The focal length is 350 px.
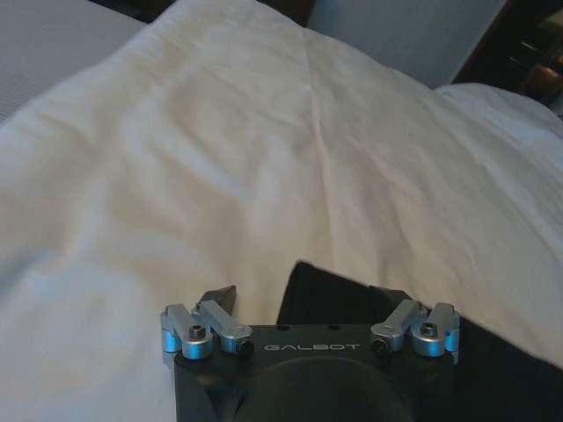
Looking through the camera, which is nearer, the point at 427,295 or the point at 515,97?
the point at 427,295

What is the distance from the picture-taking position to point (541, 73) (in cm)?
200.0

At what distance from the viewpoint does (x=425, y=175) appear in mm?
512

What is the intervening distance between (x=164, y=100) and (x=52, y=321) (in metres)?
0.280

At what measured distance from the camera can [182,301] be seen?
201 millimetres

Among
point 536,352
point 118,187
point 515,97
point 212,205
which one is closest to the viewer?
point 118,187

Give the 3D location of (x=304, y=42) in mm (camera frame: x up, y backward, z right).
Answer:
(455, -910, 55)

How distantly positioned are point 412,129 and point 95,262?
629mm

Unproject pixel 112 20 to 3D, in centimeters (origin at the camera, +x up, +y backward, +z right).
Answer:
(58.5, -103.3, -51.5)

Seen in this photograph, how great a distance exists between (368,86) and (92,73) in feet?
1.977

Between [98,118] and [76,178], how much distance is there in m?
0.091

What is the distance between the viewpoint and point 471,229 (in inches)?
17.21

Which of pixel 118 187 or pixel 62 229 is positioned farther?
pixel 118 187

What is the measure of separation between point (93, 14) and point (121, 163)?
102.1 cm

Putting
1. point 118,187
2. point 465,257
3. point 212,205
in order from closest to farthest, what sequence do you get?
point 118,187, point 212,205, point 465,257

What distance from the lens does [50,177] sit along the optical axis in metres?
0.236

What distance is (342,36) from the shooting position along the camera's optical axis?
2.970 m

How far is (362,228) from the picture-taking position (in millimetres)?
323

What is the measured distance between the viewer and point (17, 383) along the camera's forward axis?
0.474 ft

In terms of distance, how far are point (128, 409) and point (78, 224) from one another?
0.387 ft

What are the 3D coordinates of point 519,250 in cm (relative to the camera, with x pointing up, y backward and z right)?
(-4.5, -44.9, 30.6)

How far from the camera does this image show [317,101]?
0.556 meters

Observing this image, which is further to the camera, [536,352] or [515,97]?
[515,97]
